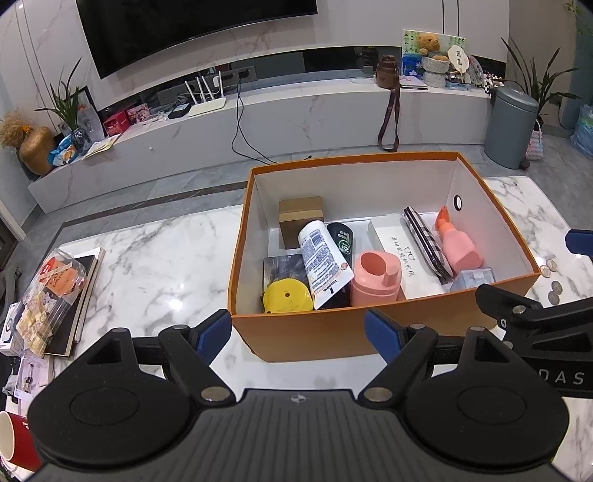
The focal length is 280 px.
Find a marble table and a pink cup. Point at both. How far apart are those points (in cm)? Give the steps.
Marble table: at (156, 267), depth ~ 41.0 cm
Pink cup: at (376, 284), depth ~ 25.8 cm
Difference across the image ~ 30.6 cm
Depth difference = 41.0 - 25.8 = 15.2 cm
Distance = sqrt(difference across the image**2 + depth difference**2) = sqrt(30.6**2 + 15.2**2) = 34.2 cm
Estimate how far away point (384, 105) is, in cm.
113.1
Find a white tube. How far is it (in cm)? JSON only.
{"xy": [323, 264], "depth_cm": 29.8}
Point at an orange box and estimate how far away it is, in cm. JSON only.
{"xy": [333, 335], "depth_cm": 23.1}
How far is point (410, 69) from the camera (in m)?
1.17
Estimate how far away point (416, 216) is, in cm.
32.9
